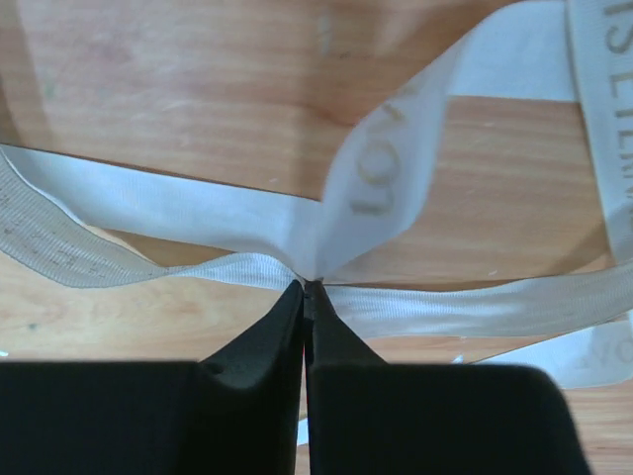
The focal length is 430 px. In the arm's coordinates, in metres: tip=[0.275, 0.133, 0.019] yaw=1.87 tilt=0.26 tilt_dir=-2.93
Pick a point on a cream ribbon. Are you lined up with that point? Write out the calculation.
Cream ribbon: at (156, 203)
Going straight down, the gripper lands at: (307, 286)
Gap right in the picture ~ -0.045 m
Gap up in the picture ~ 0.036 m
Picture right, in the arm's axes = (cos(yaw), sin(yaw)) = (cos(1.87), sin(1.87)) = (-0.295, 0.956)
Picture up, in the arm's axes = (-sin(yaw), cos(yaw)) = (-0.956, -0.295)
Move = gap right * picture right + gap up * picture up = -0.045 * (-0.295, 0.956) + 0.036 * (-0.956, -0.295) = (-0.021, -0.054) m
Target = tip + move = (0.275, 0.133) + (-0.021, -0.054) = (0.254, 0.079) m
Length of the move = sqrt((-0.021)**2 + (-0.054)**2) = 0.058 m
Lined up (within 0.02 m)? 0.058 >= 0.02, so no
